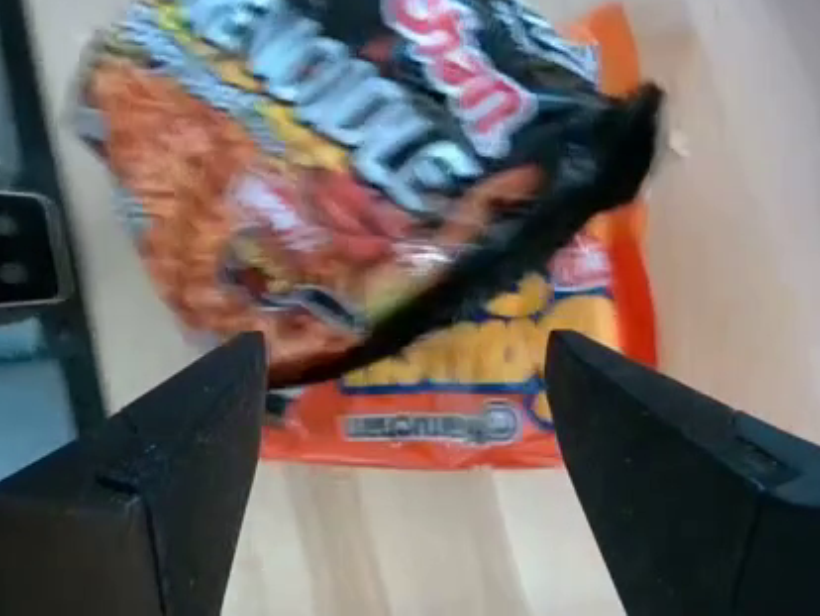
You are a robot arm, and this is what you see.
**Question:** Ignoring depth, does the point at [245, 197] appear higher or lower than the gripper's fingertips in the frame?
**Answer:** Higher

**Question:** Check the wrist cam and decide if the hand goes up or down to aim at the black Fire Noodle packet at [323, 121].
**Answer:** Up

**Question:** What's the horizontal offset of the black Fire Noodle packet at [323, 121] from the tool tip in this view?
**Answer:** Left by 1.8 centimetres

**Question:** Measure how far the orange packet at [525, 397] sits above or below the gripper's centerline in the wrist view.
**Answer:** Down by 3.0 centimetres

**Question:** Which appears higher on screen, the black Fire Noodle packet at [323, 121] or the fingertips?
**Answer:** The black Fire Noodle packet at [323, 121]

